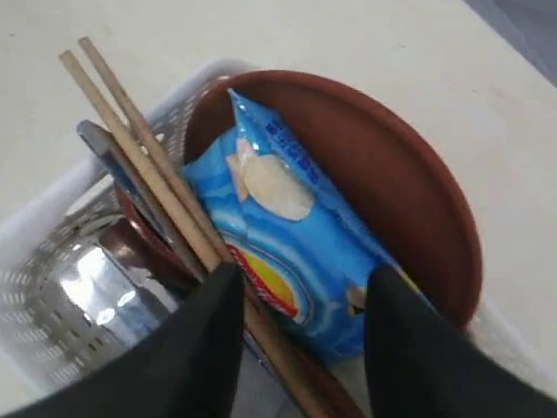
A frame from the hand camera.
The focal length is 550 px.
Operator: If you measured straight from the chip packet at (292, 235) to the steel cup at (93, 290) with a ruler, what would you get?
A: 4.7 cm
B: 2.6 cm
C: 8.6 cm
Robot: C: 8.6 cm
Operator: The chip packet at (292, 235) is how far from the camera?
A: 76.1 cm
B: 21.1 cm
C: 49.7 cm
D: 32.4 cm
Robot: B: 21.1 cm
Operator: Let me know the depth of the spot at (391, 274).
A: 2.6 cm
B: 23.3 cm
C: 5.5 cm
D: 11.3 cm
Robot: D: 11.3 cm
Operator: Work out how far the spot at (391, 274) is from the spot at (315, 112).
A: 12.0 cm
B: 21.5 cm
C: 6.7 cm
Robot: A: 12.0 cm
